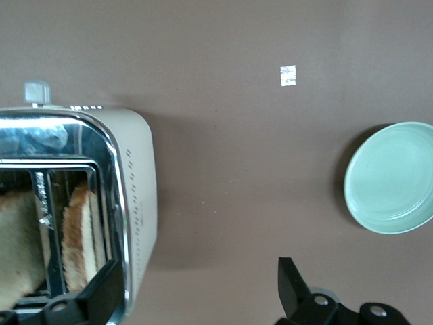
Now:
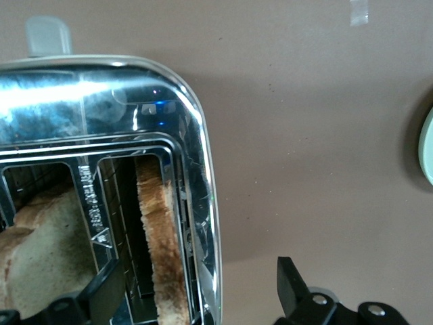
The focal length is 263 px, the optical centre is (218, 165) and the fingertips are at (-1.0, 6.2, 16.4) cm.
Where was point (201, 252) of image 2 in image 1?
[109, 236]
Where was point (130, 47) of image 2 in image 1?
[109, 92]
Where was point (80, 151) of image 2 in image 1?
[37, 164]
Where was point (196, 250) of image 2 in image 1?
[107, 234]
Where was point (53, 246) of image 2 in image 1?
[15, 223]
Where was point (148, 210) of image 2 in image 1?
[73, 205]
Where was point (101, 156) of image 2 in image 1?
[50, 168]
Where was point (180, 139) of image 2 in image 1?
[99, 162]
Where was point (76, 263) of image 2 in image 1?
[31, 239]
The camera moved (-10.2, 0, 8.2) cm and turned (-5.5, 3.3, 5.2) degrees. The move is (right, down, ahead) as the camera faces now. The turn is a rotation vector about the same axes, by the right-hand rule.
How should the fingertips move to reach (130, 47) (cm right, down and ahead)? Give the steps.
Match in image 1: (109, 92)
Lens distortion: small
With the camera's turn undone = (109, 92) rotated by (5.5, -3.3, -5.2) degrees = (79, 73)
Disparity in x = 79 - 130 = -51 px
Pixels from centre = 79 - 218 = -139 px
Depth = (focal length * move right - pixels from centre * move ahead) / disparity = (263 * (-10.2) - (-139) * 8.2) / (-51) = (-2682.6 - (-1139.8)) / (-51) = -1542.8 / (-51) = 30.3 cm
Right of the camera ~ -10.3 cm
Down from the camera ~ -13.6 cm
Offset = (right, down, depth) - fingertips = (-10.3, -13.6, 30.3) - (-1.0, 6.2, 16.4) = (-9.3, -19.8, 13.9) cm
Would the fingertips close on that exact spot? no
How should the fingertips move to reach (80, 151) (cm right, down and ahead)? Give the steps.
Match in image 1: (37, 164)
Lens distortion: small
With the camera's turn undone = (37, 164) rotated by (5.5, -3.3, -5.2) degrees = (13, 156)
Disparity in x = 13 - 80 = -67 px
Pixels from centre = 13 - 218 = -205 px
Depth = (focal length * move right - pixels from centre * move ahead) / disparity = (263 * (-10.2) - (-205) * 8.2) / (-67) = (-2682.6 - (-1681)) / (-67) = -1001.6 / (-67) = 14.9 cm
Right of the camera = (x - centre x) * depth / focal length = (80 - 218) * 14.9 / 263 = -7.8 cm
Down from the camera = (y - centre y) * depth / focal length = (151 - 165) * 14.9 / 263 = -0.8 cm
Offset = (right, down, depth) - fingertips = (-7.8, -0.8, 14.9) - (-1.0, 6.2, 16.4) = (-6.8, -7.0, -1.5) cm
Would the fingertips close on that exact spot? no
